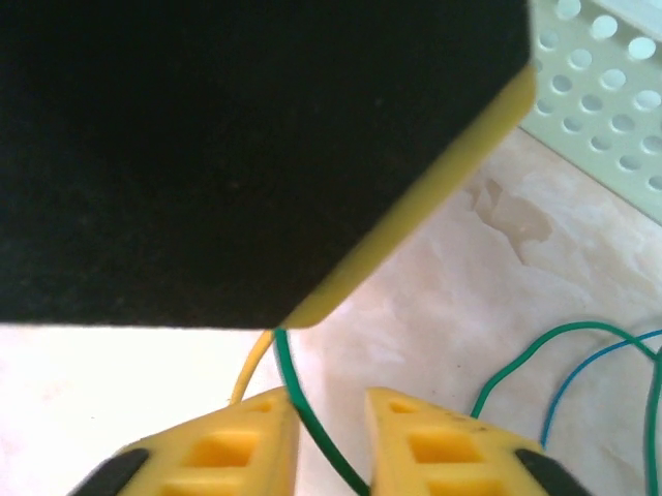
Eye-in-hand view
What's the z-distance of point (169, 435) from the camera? 6.9 cm
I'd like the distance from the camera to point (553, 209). 19.7 cm
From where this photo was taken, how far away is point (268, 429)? 7.1 cm
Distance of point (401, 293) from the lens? 18.1 cm
